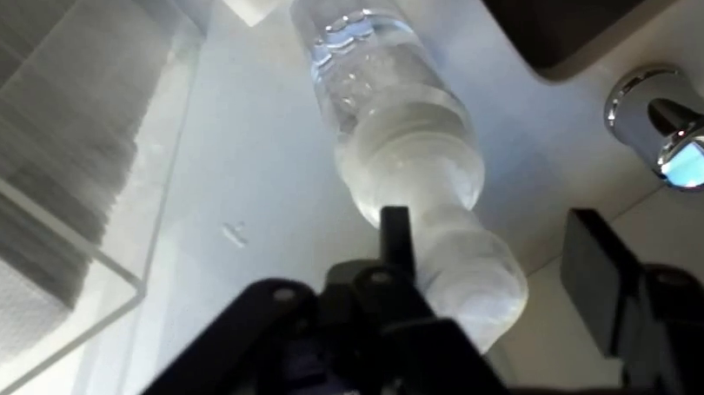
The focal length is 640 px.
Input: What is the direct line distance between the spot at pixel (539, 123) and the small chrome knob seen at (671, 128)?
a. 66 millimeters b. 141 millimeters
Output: a
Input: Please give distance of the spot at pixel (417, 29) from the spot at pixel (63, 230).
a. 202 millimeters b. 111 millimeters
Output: a
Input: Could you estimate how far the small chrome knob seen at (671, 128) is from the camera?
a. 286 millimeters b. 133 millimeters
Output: a
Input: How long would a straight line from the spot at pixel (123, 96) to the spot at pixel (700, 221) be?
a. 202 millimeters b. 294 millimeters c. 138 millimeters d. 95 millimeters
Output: b
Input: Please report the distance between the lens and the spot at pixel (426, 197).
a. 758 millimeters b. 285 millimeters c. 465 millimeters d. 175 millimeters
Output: d
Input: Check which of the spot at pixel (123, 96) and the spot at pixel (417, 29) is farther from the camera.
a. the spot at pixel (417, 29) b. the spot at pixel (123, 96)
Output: a
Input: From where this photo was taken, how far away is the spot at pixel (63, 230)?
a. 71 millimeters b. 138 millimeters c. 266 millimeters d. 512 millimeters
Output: b
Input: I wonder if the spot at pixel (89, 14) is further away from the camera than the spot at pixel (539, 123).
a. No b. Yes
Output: a
